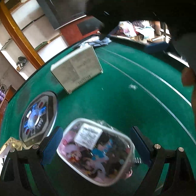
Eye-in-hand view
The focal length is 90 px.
Say the depth of the green felt table at pixel (112, 98). Round it.
Answer: 17 cm.
What depth would a depth sensor at the camera report for the spot at pixel (74, 110)? Round it.
Answer: 18 cm.
does the white box at pixel (76, 68) exceed 10 cm in distance from the camera
Answer: Yep.
